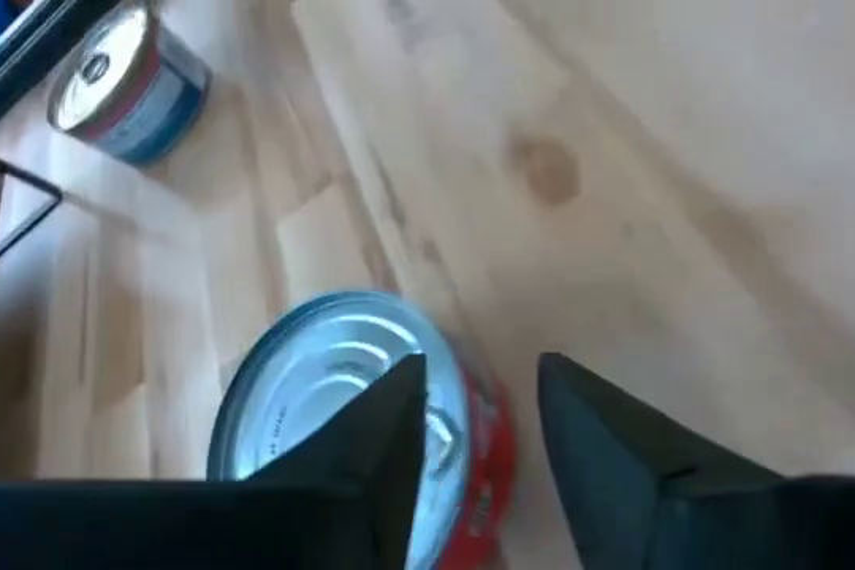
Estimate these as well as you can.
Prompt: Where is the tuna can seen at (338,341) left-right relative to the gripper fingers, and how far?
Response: left by 3.9 cm

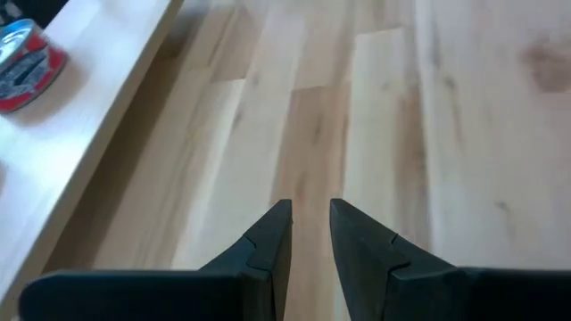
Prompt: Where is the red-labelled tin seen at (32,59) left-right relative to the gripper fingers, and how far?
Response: left by 22.8 cm

